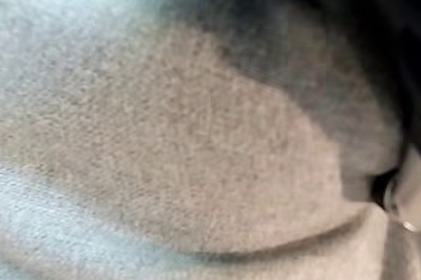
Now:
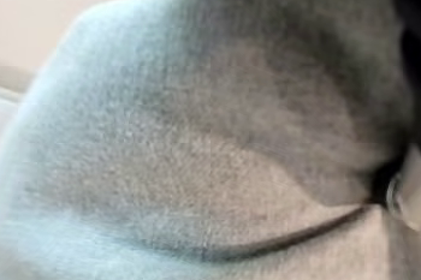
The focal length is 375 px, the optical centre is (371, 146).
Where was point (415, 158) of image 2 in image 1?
on the gripper
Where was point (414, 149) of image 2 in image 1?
on the gripper
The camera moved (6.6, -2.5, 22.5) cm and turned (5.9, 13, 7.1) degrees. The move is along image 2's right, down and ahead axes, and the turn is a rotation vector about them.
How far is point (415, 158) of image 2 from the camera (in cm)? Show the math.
Match in image 1: it moves with the camera, so can't triangulate
Depth ≈ 8.4 cm
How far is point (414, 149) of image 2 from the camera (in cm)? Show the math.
Match in image 1: it moves with the camera, so can't triangulate
Depth ≈ 8.3 cm
